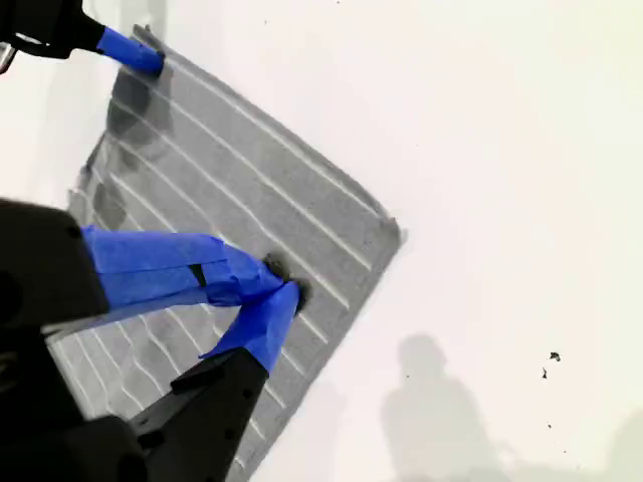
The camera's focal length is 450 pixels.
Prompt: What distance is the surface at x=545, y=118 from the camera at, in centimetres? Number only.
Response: 19.7

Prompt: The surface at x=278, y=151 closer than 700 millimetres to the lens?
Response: yes

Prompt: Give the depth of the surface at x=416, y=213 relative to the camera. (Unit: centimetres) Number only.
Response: 23.3

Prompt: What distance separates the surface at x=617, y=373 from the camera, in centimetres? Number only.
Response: 17.6

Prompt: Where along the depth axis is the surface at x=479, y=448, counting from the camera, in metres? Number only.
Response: 0.203

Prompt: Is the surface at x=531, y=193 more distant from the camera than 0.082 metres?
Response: yes

